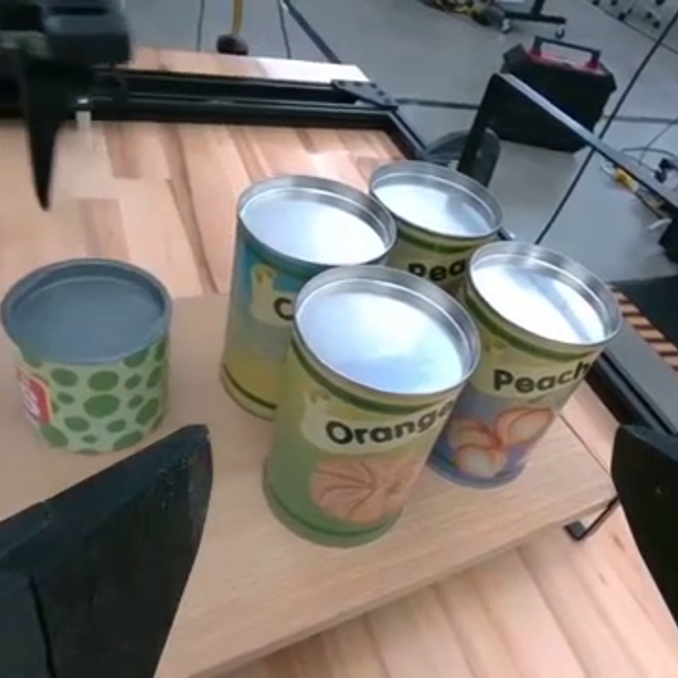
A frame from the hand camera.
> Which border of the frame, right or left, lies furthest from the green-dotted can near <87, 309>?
Right
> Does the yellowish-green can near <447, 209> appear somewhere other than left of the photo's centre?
Yes
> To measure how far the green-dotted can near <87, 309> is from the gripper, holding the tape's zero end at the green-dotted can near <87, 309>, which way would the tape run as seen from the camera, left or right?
Right
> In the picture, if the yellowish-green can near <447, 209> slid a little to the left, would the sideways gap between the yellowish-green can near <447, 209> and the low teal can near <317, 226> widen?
No
